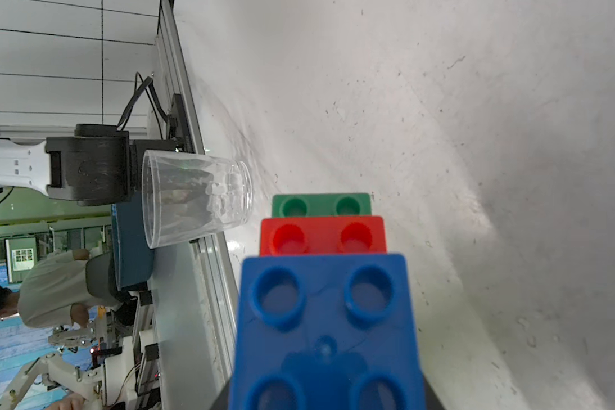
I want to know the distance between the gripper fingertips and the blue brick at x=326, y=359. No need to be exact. approximately 4 cm
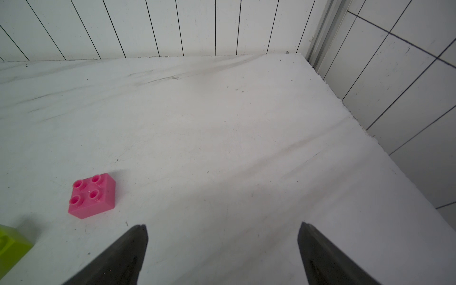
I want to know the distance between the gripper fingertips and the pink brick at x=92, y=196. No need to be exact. approximately 14 cm
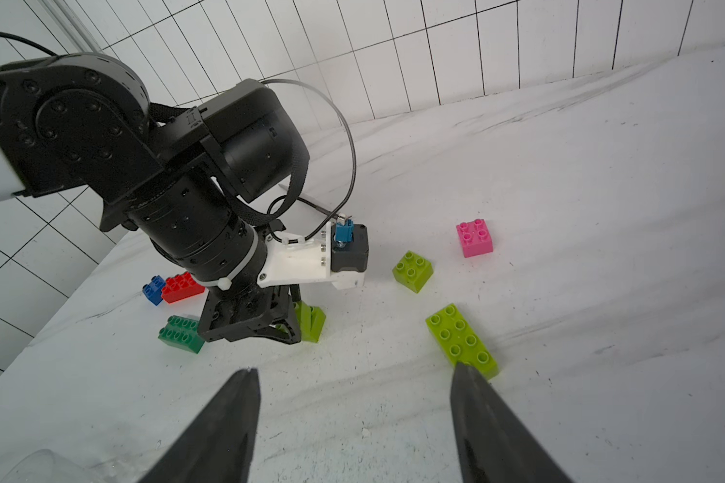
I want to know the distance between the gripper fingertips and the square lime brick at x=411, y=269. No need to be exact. approximately 27 cm
